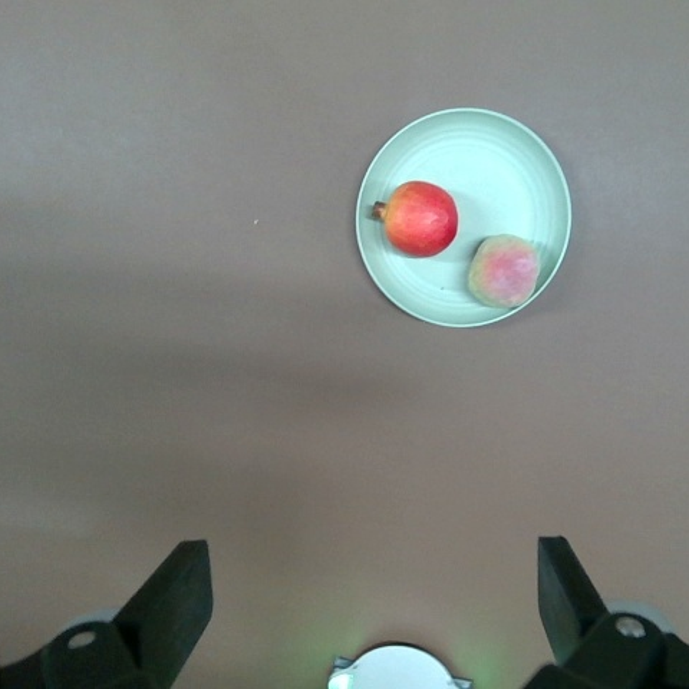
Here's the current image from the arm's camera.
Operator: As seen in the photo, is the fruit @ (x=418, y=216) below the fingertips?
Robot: no
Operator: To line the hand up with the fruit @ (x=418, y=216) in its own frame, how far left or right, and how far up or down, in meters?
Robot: 0.021 meters right; 0.142 meters up
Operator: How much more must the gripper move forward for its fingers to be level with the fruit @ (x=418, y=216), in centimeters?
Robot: about 39.2 centimeters
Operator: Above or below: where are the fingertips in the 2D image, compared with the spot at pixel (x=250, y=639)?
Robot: above
